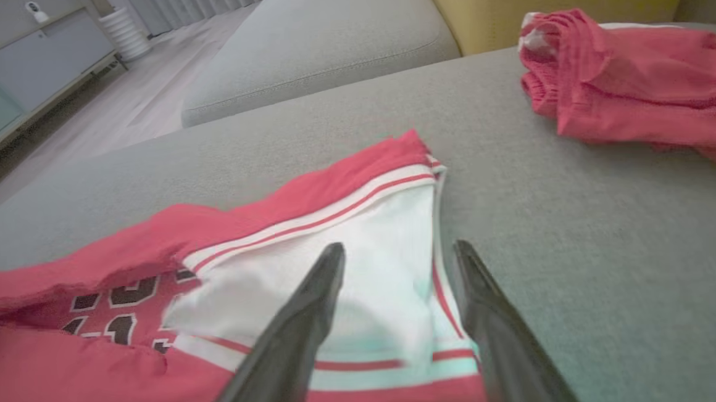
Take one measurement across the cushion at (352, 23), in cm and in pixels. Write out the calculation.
True span: about 48.8 cm
Edges: (212, 60), (432, 3)
Span in the image = sqrt((432 - 212)^2 + (60 - 3)^2) = 227 px
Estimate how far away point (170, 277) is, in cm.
21.0
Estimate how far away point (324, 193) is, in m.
0.203
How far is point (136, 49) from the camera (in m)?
2.671
